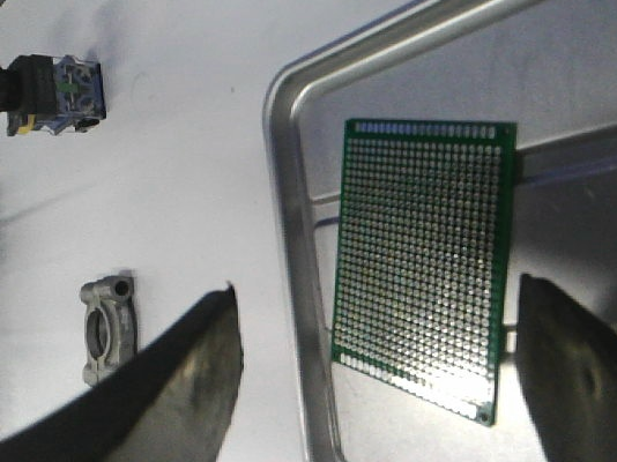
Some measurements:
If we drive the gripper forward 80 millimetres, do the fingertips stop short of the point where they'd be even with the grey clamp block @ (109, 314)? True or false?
true
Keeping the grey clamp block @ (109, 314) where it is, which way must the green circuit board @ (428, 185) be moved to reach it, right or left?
left
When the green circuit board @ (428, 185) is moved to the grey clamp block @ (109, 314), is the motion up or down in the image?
down
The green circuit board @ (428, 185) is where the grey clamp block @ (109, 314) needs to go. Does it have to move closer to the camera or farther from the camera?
closer
